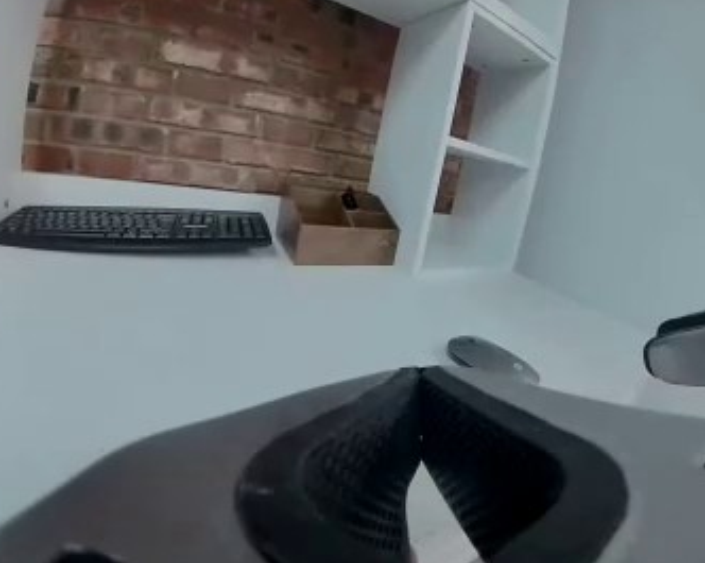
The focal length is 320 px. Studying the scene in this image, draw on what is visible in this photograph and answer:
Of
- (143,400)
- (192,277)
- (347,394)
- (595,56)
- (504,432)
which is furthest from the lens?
(595,56)

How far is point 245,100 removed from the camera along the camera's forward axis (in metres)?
0.602

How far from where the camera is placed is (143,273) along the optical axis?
414 millimetres

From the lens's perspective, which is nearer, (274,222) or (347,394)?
(347,394)

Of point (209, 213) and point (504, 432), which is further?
point (209, 213)

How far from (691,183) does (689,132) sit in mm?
142

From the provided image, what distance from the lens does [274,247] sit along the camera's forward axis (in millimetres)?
598

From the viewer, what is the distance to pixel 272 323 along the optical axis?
14.72 inches

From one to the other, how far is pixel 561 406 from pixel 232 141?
2.348 feet

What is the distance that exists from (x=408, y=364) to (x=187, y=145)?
595mm

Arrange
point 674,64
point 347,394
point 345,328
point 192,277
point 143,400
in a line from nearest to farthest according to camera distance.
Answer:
1. point 347,394
2. point 143,400
3. point 345,328
4. point 192,277
5. point 674,64

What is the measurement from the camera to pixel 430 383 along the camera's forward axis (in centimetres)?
10.3

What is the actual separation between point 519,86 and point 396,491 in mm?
808

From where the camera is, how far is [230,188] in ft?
2.205

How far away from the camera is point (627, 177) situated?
0.670 metres

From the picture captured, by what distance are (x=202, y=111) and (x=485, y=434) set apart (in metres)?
0.717

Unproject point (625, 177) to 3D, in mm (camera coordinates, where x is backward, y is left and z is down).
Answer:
(-675, -771, -267)

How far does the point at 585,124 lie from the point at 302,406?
110.7 centimetres

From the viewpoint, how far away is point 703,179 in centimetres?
49.0

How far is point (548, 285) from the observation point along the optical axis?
0.950 m

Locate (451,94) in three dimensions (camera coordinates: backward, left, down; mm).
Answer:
(-451, -157, -307)

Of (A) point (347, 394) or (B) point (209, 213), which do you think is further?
(B) point (209, 213)

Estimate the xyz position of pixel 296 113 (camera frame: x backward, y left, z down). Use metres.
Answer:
(-0.654, 0.136, -0.366)
